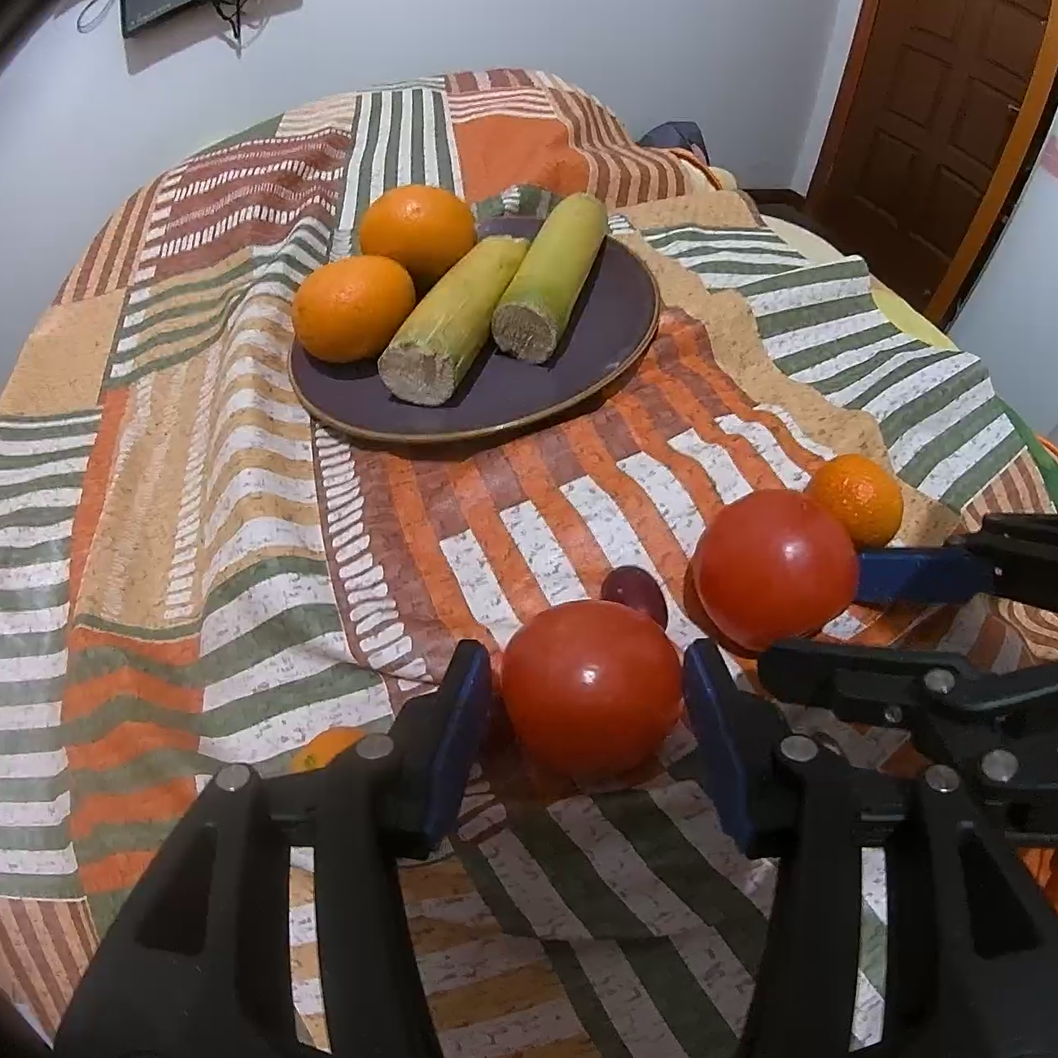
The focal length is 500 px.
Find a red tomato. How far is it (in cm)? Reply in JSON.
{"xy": [593, 688], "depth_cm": 10.5}
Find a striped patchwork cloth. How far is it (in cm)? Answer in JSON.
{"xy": [223, 530], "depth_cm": 15.6}
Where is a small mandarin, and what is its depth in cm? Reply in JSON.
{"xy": [858, 497], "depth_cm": 15.3}
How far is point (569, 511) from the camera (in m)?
0.17
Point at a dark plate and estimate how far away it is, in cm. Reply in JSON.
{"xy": [589, 359], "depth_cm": 22.1}
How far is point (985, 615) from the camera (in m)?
0.15
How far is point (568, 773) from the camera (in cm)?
11.4
